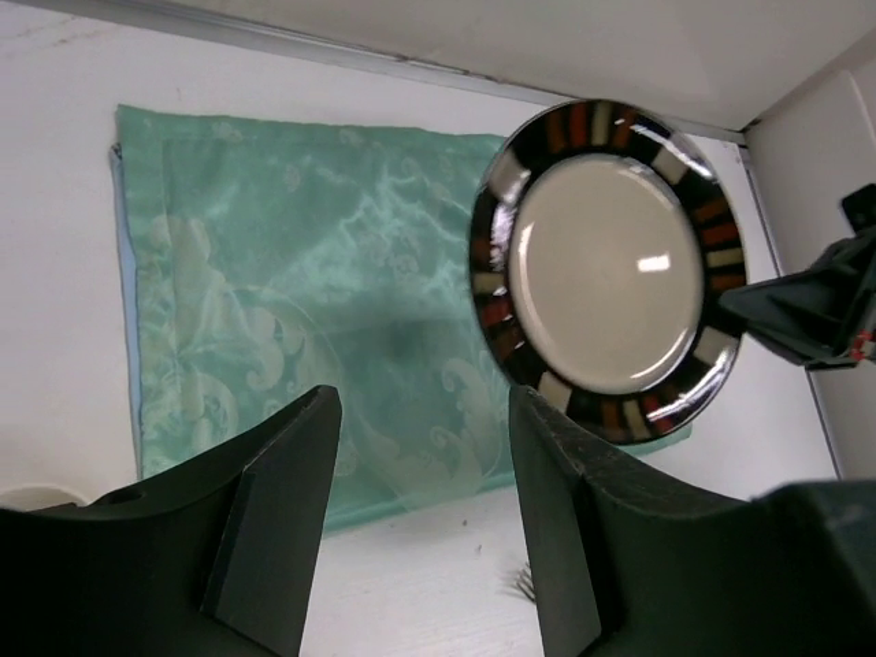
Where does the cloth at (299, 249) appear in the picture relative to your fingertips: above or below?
above
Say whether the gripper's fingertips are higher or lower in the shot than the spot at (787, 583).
higher
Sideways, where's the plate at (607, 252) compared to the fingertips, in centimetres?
right 11.6 centimetres
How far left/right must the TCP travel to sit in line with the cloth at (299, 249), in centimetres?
left 12.5 centimetres
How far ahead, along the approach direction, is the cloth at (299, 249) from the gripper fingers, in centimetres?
approximately 29.2 centimetres
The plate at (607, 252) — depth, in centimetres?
approximately 35.5 centimetres
